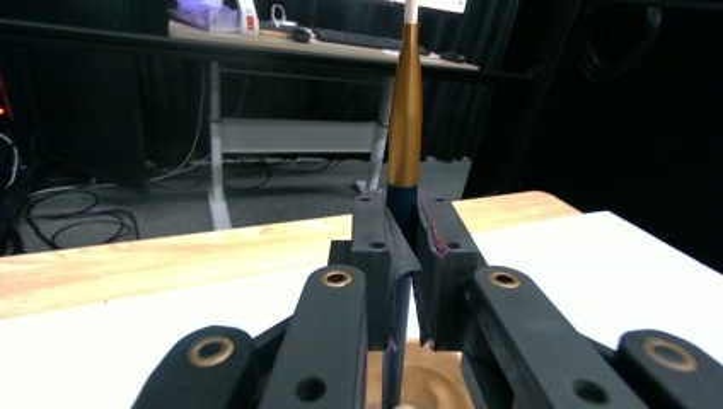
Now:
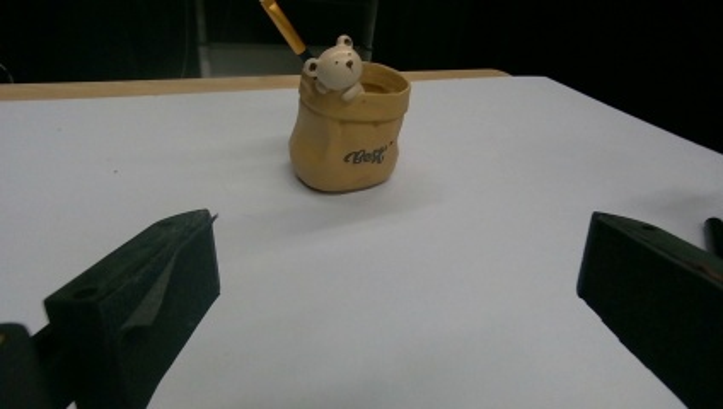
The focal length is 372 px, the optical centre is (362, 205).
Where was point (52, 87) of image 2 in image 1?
out of view
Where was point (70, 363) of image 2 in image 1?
on the gripper
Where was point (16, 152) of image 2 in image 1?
out of view
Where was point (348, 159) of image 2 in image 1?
out of view
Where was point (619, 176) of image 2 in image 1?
out of view
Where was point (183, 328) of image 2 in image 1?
on the gripper
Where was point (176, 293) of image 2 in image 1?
on the gripper
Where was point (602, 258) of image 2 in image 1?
on the gripper
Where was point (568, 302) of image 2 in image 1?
out of view
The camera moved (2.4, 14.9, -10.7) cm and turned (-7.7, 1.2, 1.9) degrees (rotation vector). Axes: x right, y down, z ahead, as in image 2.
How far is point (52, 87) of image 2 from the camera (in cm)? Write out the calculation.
Same point in image 1: out of view, so can't triangulate
Depth by eye ≈ 39.0 cm
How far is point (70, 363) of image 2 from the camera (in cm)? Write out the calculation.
Same point in image 1: it moves with the camera, so can't triangulate
Depth by eye ≈ 5.3 cm
